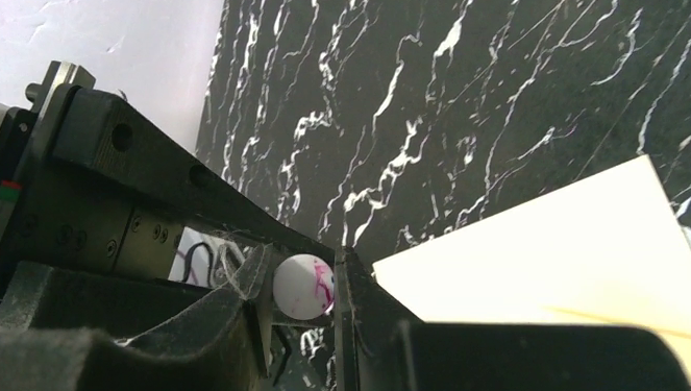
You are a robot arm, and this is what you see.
I want to know how far point (232,327) is from point (406,270). Use cm. Answer in a sentence.
My estimate is 29 centimeters.
Point (367,147) — depth in cm? Tell me briefly.
Depth: 39 centimeters.
depth of point (232,327)
Use cm. Tell me briefly.
Around 8 centimeters.
